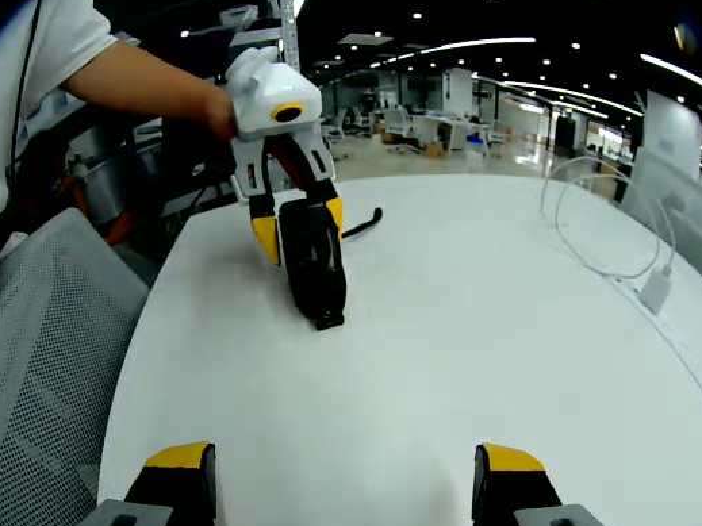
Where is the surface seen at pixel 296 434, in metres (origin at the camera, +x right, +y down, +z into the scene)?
(-0.033, 0.103, 0.148)

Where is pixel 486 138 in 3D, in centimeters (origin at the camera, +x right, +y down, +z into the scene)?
(226.6, -219.3, 417.7)

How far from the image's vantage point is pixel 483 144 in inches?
161.47

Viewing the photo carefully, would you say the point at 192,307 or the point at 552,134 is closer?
the point at 192,307

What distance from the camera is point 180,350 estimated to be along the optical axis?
0.682 ft

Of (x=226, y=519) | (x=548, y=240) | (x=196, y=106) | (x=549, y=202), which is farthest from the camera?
(x=549, y=202)

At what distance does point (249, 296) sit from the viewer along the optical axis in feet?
0.875

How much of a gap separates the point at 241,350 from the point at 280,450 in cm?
9.3

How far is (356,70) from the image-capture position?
4.867 metres

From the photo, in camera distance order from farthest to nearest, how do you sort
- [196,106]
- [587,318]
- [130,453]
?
[196,106]
[587,318]
[130,453]

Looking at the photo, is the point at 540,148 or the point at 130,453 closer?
the point at 130,453

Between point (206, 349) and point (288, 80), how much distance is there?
23.8 cm

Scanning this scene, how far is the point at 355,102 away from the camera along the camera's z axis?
511.7 centimetres

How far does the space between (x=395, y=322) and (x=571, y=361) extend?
0.159 m

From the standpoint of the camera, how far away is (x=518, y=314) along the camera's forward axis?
0.228 m

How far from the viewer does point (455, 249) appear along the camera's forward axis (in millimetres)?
326

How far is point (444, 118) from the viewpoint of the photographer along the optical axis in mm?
4264

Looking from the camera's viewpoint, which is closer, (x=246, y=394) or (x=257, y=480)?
(x=257, y=480)

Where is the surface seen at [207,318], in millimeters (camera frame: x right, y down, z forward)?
(-135, 49, 243)

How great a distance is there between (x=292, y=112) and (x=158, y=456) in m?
0.253

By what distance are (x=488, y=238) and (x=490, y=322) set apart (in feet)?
0.542

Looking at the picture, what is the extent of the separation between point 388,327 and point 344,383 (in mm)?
62

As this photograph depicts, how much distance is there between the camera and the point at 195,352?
207mm
